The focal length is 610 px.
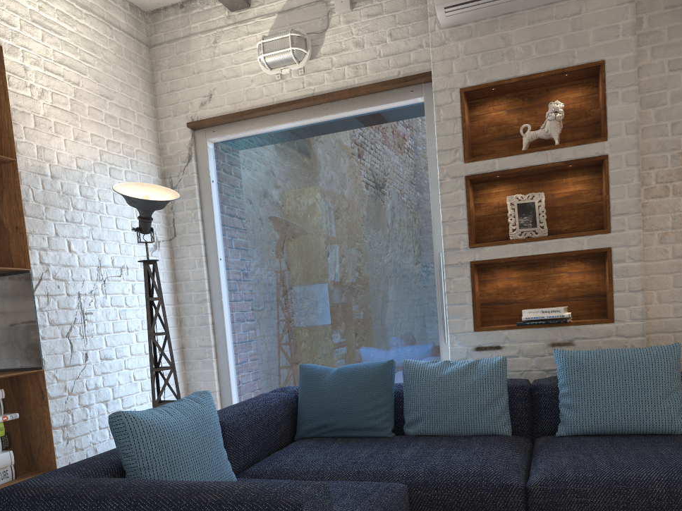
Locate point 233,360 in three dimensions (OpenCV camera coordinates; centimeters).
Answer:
(-71, 69, 404)

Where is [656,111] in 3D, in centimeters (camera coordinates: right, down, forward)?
(155, -69, 322)

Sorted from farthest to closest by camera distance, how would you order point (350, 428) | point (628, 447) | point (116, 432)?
point (350, 428) > point (628, 447) > point (116, 432)

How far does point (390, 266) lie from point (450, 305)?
21.1 inches

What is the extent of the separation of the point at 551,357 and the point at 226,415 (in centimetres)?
167

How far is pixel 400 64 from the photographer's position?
3668 millimetres

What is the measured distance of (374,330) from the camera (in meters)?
3.73

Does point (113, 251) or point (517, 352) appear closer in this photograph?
point (517, 352)

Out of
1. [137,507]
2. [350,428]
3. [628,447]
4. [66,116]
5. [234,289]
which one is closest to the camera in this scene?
[137,507]

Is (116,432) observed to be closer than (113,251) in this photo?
Yes

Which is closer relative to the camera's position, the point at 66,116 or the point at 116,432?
the point at 116,432

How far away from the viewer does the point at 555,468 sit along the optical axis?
7.25ft

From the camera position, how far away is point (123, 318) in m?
3.55

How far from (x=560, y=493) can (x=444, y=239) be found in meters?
1.58

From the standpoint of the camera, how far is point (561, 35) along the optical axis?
10.6 ft

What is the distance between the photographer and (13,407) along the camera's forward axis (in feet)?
8.10

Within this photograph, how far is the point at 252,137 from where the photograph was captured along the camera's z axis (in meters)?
4.06

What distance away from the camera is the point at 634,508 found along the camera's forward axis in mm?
1998

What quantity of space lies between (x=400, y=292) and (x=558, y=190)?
3.33 ft

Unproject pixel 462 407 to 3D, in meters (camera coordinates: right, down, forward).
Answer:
(0.58, 0.71, 2.84)

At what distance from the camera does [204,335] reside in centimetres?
401

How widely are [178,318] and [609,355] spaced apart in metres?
2.65

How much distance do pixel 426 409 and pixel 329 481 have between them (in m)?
0.78
